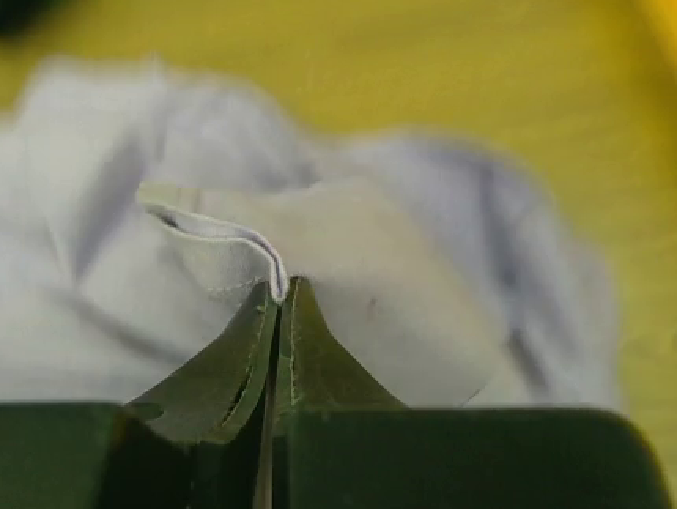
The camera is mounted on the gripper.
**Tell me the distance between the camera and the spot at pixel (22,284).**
13 in

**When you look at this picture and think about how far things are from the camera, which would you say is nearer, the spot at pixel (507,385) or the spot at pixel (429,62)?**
the spot at pixel (507,385)

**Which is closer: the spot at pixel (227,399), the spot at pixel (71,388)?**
the spot at pixel (227,399)

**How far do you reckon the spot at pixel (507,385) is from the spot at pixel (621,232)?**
4 in

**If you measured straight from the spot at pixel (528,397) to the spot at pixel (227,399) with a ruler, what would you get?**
10 in

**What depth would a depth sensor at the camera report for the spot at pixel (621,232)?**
14 in

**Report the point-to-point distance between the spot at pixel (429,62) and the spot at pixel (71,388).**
11 in

